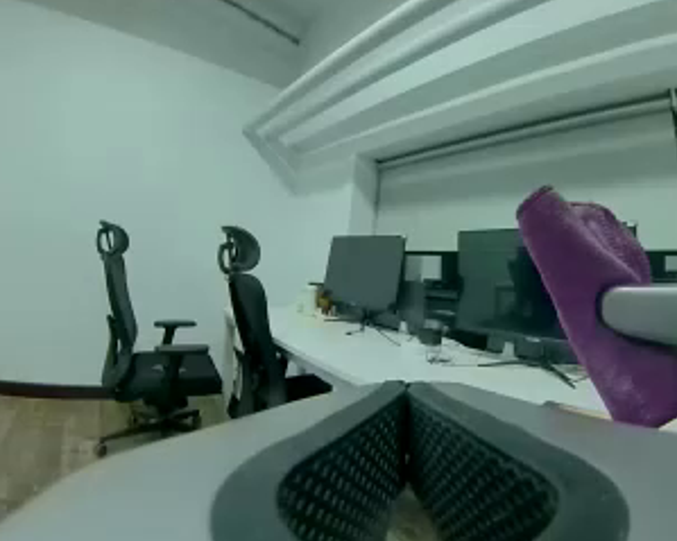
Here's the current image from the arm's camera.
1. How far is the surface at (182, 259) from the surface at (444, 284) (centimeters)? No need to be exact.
About 172 centimeters, straight-line.
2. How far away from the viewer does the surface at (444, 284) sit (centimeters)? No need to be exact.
Roughly 171 centimeters.
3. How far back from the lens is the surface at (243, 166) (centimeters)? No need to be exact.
Estimated at 252 centimeters.
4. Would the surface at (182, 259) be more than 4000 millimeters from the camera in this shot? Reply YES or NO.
NO
